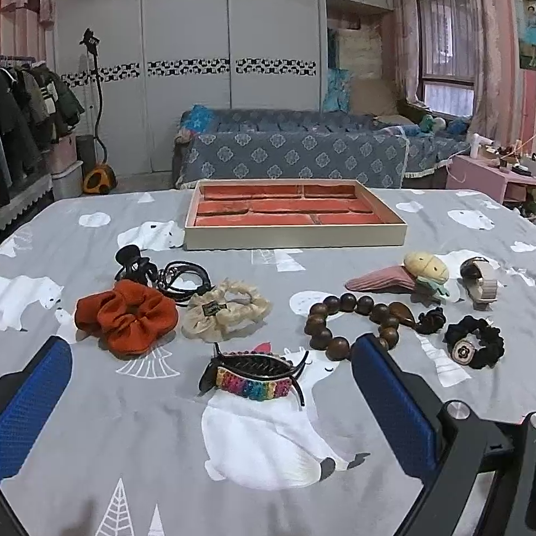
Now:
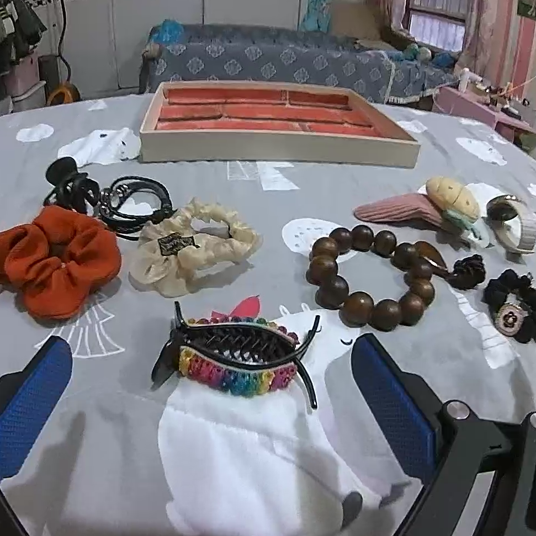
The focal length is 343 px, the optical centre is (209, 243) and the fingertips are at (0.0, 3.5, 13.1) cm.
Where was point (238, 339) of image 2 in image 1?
[254, 364]
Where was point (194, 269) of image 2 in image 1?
[226, 325]
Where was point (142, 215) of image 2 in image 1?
[189, 289]
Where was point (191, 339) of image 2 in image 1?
[224, 363]
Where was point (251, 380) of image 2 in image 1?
[262, 387]
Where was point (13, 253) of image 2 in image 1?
[104, 308]
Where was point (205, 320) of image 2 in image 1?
[234, 353]
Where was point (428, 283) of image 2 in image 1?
[394, 330]
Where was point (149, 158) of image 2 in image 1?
[191, 246]
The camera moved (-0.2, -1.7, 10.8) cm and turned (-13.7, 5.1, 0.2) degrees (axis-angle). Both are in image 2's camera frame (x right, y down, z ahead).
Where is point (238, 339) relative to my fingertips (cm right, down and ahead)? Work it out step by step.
Same point in image 1: (254, 364)
Lens distortion: too large to triangulate
Estimated depth ≈ 16.7 cm
Right of the camera ≈ 1.5 cm
Down from the camera ≈ 4.8 cm
Offset = (right, down, depth) − fingertips = (1.5, 4.8, 16.7) − (0.0, 3.5, 13.1) = (1.5, 1.3, 3.6) cm
Between the fingers? no
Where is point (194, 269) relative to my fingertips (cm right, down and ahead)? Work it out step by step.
Same point in image 1: (226, 325)
Lens distortion: too large to triangulate
Estimated depth ≈ 20.9 cm
Right of the camera = (x − centre x) × depth / focal length = (194 − 209) × 20.9 / 343 = -0.9 cm
Down from the camera = (y − centre y) × depth / focal length = (269 − 243) × 20.9 / 343 = 1.6 cm
Offset = (right, down, depth) − fingertips = (-0.9, 1.6, 20.9) − (0.0, 3.5, 13.1) = (-0.9, -1.9, 7.8) cm
Between the fingers? no
